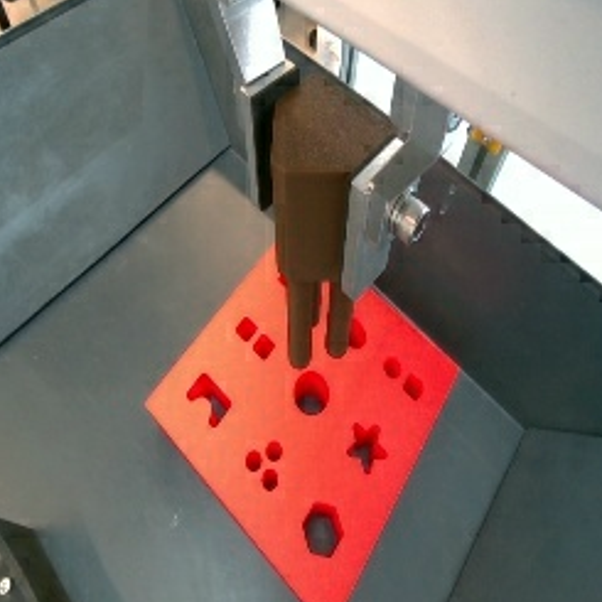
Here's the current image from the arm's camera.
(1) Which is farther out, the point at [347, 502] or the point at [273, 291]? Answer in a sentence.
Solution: The point at [273, 291] is further.
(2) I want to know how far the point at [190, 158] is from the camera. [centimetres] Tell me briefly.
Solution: 55.4 centimeters or so.
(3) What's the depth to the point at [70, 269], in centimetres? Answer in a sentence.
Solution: It's about 47.6 centimeters away.
